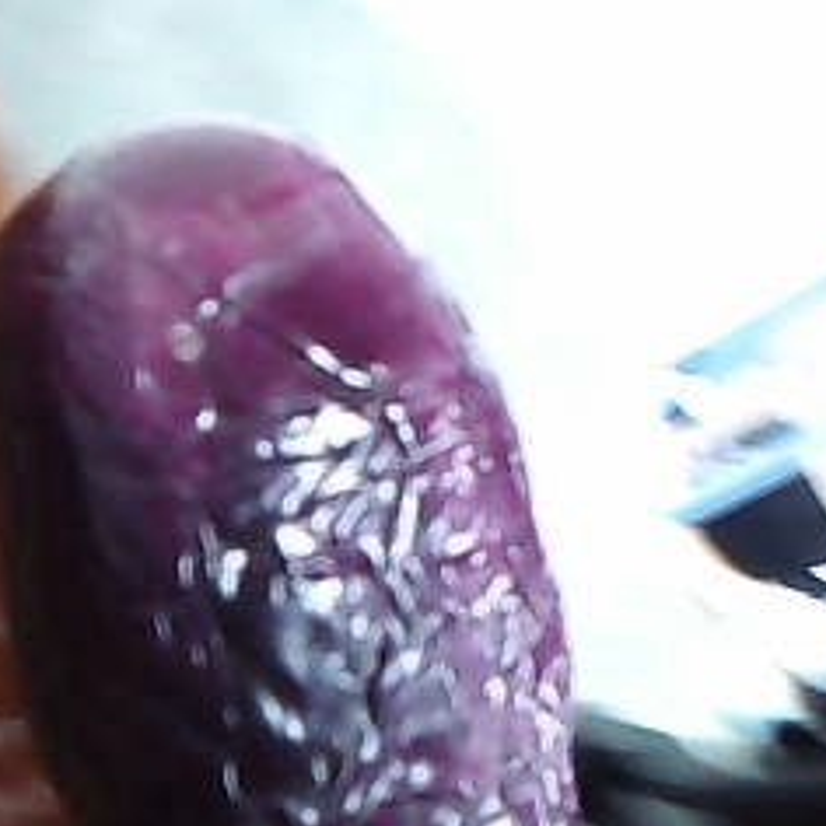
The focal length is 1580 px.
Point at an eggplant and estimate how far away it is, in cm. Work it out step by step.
Pixel: (295, 771)
Opposite edges: (70, 811), (572, 739)
Apparent size = √((572 - 70)² + (811 - 739)²) = 507 px
Actual size ≈ 3.8 cm
Distance from the camera = focal length · actual size / apparent size = 1580 · 3.8 / 507 = 11.8 cm
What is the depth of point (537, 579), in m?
0.12
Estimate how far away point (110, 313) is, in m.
0.11
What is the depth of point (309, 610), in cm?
11.1
